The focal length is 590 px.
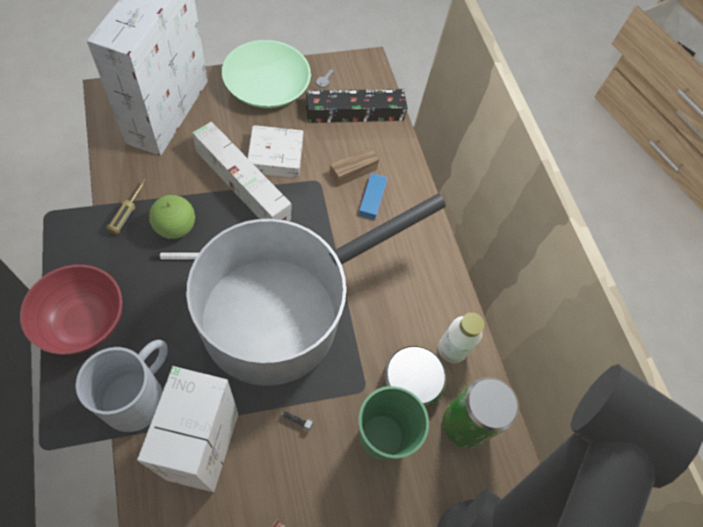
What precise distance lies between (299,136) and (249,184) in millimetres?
136

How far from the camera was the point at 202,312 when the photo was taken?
0.83 meters

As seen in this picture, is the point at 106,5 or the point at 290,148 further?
the point at 106,5

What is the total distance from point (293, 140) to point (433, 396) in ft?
1.53

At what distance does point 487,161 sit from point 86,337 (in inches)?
28.23

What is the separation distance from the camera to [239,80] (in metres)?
1.03

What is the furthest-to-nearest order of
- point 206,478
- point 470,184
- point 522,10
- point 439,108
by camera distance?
point 522,10, point 439,108, point 470,184, point 206,478

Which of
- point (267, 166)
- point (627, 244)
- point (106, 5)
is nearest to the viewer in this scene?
point (267, 166)

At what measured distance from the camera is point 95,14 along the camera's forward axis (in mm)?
2090

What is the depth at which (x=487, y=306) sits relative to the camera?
116.9 cm

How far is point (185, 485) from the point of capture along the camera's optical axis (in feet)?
2.40

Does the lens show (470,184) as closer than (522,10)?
Yes

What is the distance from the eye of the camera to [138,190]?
0.91 meters

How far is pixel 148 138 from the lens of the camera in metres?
0.92

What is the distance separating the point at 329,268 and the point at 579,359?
40.3cm

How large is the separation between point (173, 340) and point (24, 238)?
1112mm

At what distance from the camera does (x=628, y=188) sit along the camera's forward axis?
6.499 ft

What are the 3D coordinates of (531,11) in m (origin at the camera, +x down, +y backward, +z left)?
(-1.004, -2.335, -0.717)

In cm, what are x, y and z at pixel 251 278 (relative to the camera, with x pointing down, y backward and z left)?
(2.3, -86.8, 14.8)

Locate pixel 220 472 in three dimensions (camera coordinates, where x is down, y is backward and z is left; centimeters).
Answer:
(26.7, -74.6, 16.7)

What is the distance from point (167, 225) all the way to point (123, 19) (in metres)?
0.28

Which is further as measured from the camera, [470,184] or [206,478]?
[470,184]

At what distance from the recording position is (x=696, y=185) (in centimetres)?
193.4
